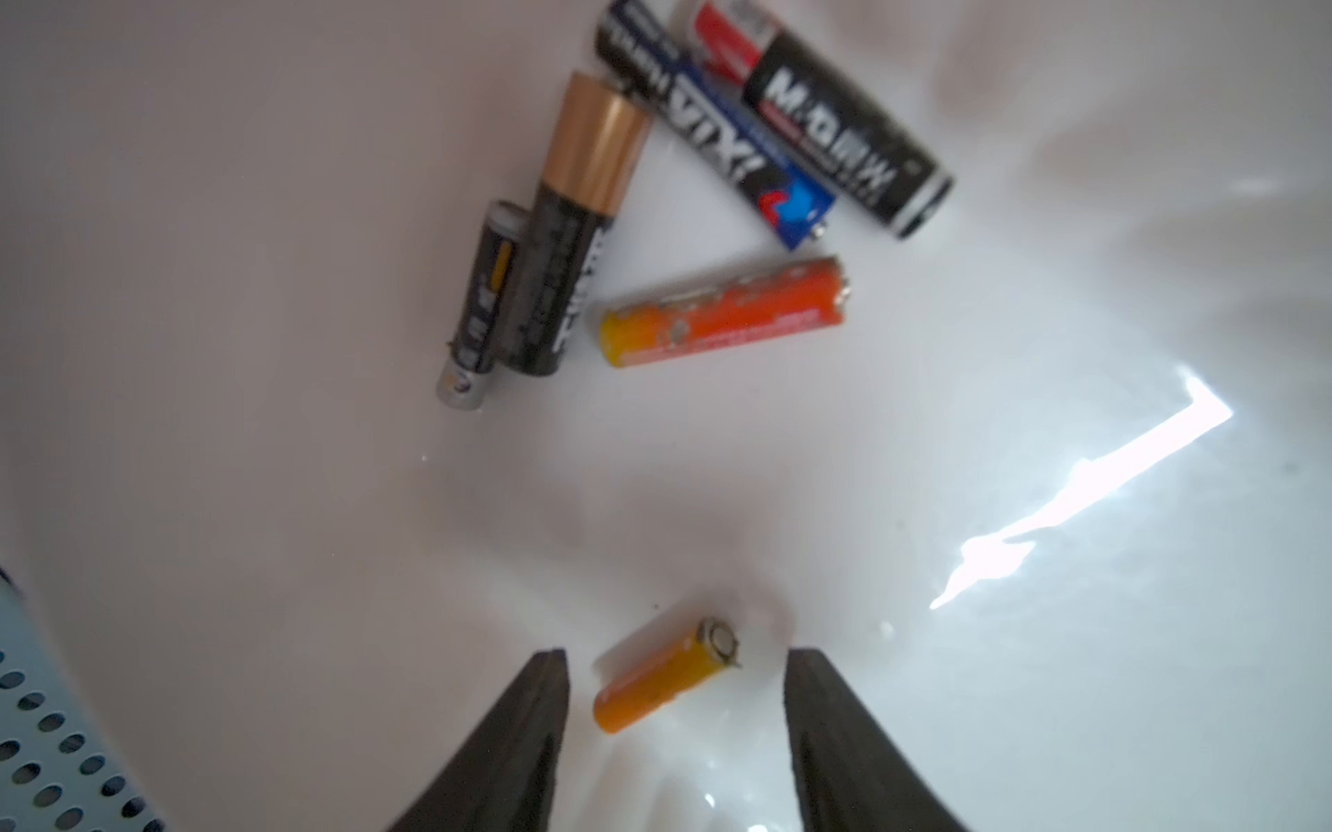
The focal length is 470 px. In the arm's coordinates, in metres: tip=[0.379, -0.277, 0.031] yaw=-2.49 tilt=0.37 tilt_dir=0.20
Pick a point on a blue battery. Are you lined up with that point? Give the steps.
Blue battery: at (659, 71)
Going straight down, the gripper lands at: (685, 636)
Error right in the image ≈ -0.004 m
Error up in the image ≈ 0.102 m
Image right, in the arm's axes = (cos(yaw), sin(yaw)) = (cos(-2.49), sin(-2.49)) = (-0.795, -0.606)
Image up, in the arm's axes = (-sin(yaw), cos(yaw)) = (0.606, -0.795)
Move = error right · image right + error up · image up = -0.004 · (-0.795, -0.606) + 0.102 · (0.606, -0.795) = (0.065, -0.079) m
Goal = tip + move = (0.379, -0.277) + (0.065, -0.079) = (0.444, -0.356) m
Length of the move = √(0.065² + (-0.079)²) = 0.102 m
Lined up (within 0.02 m)? 0.102 ≥ 0.02, so no
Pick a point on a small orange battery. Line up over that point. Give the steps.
Small orange battery: at (784, 301)
Going straight down, the gripper lands at: (685, 636)
Error right in the image ≈ 0.017 m
Error up in the image ≈ 0.070 m
Image right, in the arm's axes = (cos(yaw), sin(yaw)) = (cos(-2.49), sin(-2.49)) = (-0.795, -0.606)
Image up, in the arm's axes = (-sin(yaw), cos(yaw)) = (0.606, -0.795)
Move = error right · image right + error up · image up = 0.017 · (-0.795, -0.606) + 0.070 · (0.606, -0.795) = (0.029, -0.066) m
Goal = tip + move = (0.379, -0.277) + (0.029, -0.066) = (0.408, -0.343) m
Length of the move = √(0.029² + (-0.066)²) = 0.072 m
Already lined up (within 0.02 m)? 0.072 ≥ 0.02, so no
